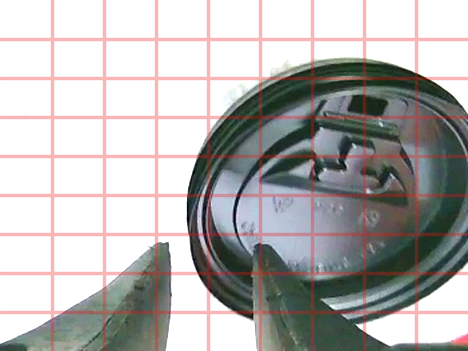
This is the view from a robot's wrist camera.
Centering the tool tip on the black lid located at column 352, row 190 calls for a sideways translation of 1.7 inches to the right.
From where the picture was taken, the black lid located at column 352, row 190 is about 6.5 inches away.
